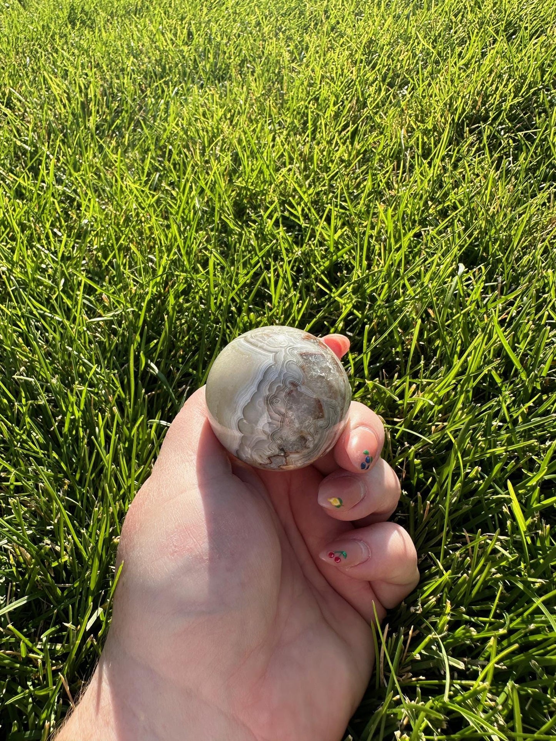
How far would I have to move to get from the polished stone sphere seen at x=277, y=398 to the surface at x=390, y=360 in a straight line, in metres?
0.100 meters
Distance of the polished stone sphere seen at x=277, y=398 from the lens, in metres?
0.319 meters
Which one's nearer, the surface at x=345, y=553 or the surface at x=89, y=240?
the surface at x=345, y=553
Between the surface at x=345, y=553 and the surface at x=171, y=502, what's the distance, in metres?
0.066 meters
